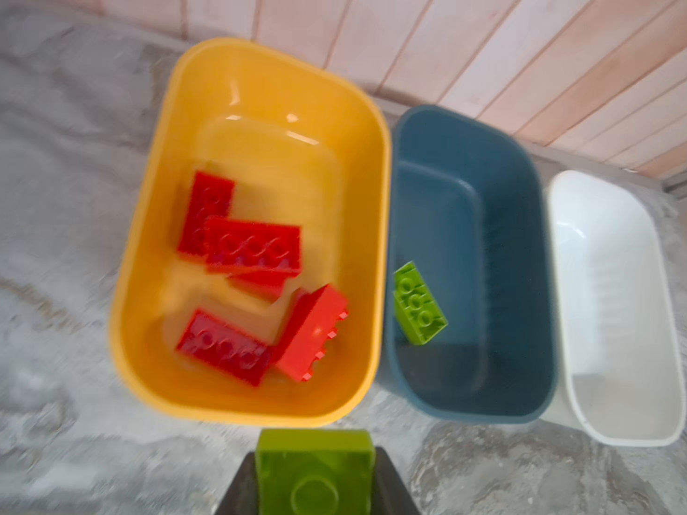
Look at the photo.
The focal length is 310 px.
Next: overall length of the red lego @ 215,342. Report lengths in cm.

6.1

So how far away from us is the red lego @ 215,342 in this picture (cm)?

21.9

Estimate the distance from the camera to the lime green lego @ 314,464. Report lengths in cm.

7.8

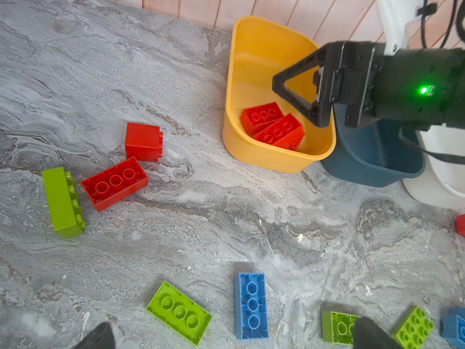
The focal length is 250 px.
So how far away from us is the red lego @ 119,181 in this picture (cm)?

28.9

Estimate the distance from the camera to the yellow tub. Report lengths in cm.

43.9

